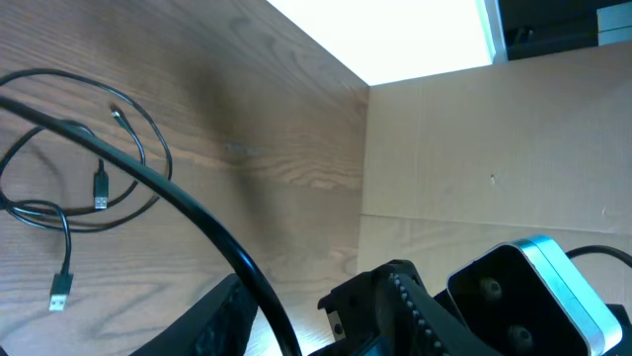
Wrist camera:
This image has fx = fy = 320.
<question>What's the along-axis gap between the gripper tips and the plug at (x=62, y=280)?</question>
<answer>About 20.4 centimetres</answer>
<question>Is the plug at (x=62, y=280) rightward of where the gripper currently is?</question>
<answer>No</answer>
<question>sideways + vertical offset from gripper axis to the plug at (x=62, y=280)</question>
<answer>29.4 centimetres left; 19.3 centimetres down</answer>
